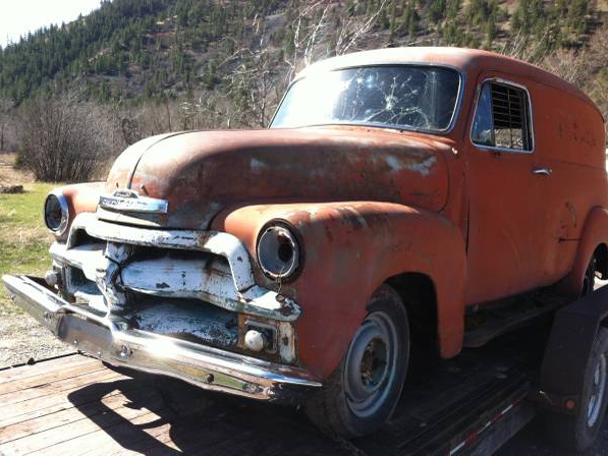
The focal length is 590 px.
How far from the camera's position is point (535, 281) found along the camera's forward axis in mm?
4294

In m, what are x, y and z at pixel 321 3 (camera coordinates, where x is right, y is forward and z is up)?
(0.40, 13.42, 5.13)

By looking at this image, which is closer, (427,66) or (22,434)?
(22,434)

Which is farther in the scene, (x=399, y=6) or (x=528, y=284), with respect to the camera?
(x=399, y=6)

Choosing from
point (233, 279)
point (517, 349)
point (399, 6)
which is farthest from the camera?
point (399, 6)

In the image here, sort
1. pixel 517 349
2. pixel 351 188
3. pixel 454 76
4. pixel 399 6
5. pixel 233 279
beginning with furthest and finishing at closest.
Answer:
pixel 399 6 > pixel 517 349 > pixel 454 76 > pixel 351 188 > pixel 233 279

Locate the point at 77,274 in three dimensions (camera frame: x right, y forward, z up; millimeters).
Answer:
(-1329, 3452, -272)

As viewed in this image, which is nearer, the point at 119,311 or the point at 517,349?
the point at 119,311

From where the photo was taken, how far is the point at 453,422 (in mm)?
2895

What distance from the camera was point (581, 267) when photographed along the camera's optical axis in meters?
4.87

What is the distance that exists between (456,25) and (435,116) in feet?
190

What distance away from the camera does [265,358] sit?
7.79 feet

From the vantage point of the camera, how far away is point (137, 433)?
2.79m

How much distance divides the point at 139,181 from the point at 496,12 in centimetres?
6286

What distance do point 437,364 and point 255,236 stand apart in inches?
79.3

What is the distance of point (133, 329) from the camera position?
8.54 feet

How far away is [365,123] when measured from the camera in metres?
3.64

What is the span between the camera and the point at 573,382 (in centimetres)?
343

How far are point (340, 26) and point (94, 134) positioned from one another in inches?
743

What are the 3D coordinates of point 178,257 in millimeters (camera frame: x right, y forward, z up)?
(-588, 2757, -136)

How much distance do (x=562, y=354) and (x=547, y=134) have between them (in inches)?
68.5

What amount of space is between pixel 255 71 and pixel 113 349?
10602 millimetres

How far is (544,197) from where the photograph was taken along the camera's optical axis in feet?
13.9
